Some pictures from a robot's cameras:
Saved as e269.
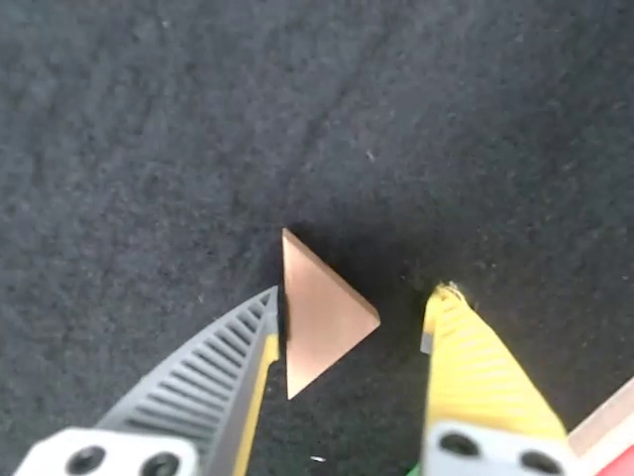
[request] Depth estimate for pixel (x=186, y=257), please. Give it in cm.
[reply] 11.6
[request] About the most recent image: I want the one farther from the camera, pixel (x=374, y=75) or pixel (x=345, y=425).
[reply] pixel (x=345, y=425)
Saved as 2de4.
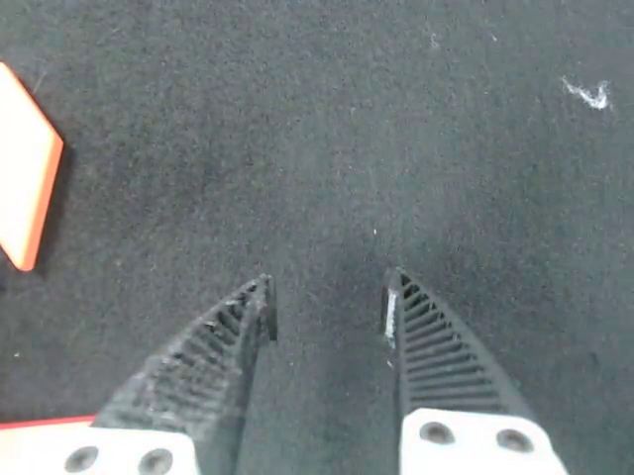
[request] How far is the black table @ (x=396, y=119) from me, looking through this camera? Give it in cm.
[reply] 18.1
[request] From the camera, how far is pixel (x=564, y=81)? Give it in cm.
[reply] 19.1
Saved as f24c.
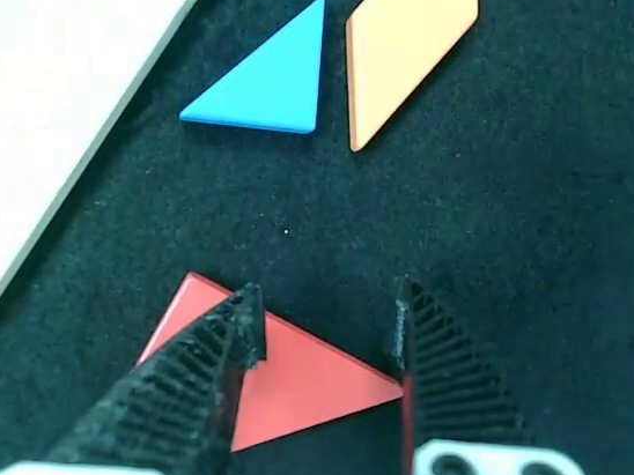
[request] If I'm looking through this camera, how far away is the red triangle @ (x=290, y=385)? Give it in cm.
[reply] 14.3
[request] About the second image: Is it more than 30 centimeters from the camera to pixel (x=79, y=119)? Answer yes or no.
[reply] No
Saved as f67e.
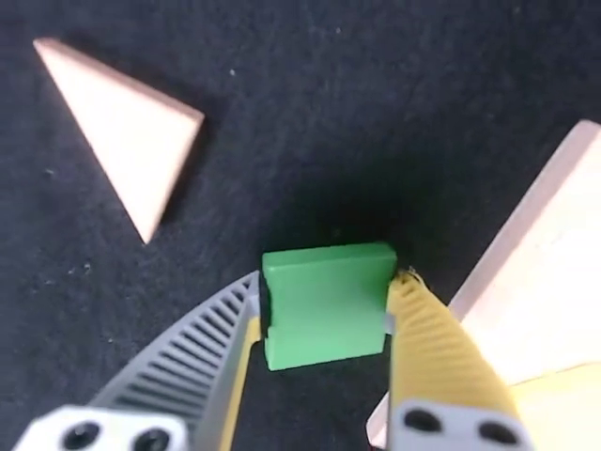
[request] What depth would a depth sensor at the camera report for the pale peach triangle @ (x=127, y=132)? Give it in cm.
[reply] 9.3
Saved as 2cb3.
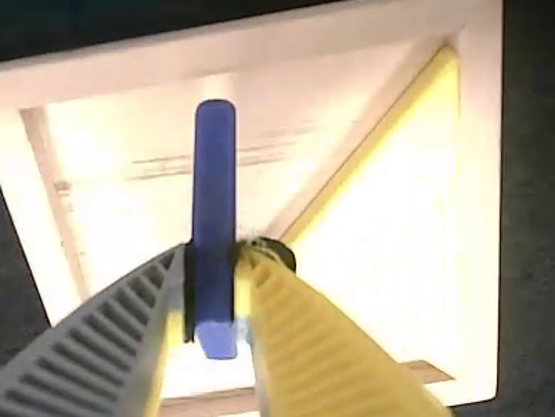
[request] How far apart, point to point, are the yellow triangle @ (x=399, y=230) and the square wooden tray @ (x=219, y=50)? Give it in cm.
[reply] 6.6
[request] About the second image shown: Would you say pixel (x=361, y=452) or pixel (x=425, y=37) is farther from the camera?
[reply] pixel (x=425, y=37)
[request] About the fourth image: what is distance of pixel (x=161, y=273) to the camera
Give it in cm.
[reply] 11.9
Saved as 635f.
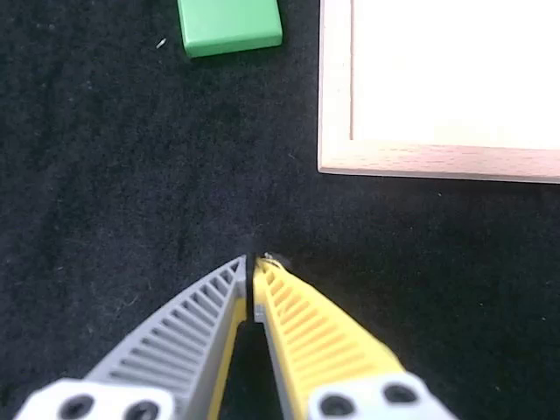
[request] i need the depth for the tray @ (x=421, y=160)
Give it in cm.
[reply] 13.7
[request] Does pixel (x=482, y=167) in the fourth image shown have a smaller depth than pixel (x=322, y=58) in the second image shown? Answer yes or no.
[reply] Yes
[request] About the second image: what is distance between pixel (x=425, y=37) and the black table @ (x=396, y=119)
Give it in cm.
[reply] 3.8
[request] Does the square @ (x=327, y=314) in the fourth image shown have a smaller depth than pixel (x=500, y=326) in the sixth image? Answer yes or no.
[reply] Yes
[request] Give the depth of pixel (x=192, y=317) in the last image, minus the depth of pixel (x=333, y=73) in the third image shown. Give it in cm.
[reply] -4.4
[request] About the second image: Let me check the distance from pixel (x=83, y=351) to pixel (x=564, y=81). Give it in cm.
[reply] 21.6
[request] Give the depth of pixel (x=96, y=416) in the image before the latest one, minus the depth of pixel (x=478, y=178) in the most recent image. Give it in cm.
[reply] -5.9
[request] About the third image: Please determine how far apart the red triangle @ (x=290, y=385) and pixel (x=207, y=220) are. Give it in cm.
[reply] 5.0
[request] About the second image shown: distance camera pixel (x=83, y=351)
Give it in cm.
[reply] 15.5
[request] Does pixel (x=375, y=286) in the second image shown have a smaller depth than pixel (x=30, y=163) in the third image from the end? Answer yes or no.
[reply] No
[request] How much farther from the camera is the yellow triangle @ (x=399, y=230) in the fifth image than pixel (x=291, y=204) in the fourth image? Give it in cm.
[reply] 5.4
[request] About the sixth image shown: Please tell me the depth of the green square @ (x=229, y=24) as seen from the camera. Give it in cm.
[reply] 14.0
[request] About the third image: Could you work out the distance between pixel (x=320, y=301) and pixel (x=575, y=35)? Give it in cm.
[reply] 10.8
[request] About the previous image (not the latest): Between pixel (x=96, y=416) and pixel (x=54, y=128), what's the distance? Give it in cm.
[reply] 8.2
